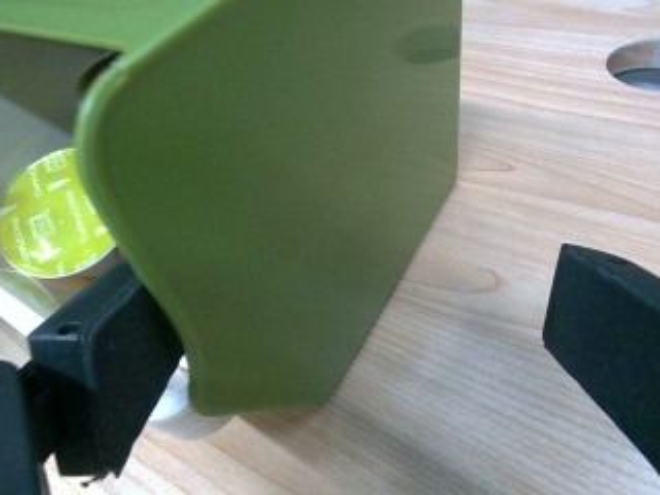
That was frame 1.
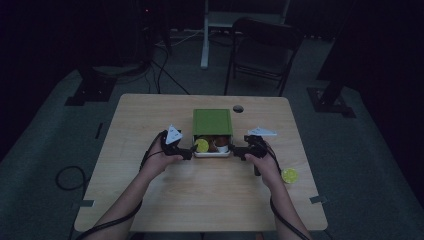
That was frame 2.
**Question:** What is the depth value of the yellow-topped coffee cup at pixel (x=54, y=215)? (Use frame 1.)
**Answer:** about 16.4 cm

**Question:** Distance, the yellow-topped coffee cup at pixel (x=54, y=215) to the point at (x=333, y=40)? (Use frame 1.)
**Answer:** about 12.9 cm

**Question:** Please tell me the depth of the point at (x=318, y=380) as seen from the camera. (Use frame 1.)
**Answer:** about 14.1 cm

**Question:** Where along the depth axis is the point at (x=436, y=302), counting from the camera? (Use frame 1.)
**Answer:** about 17.3 cm

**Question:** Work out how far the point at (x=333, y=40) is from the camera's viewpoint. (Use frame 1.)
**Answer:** about 9.3 cm

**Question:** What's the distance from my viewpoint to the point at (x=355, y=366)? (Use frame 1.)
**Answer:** about 16.3 cm

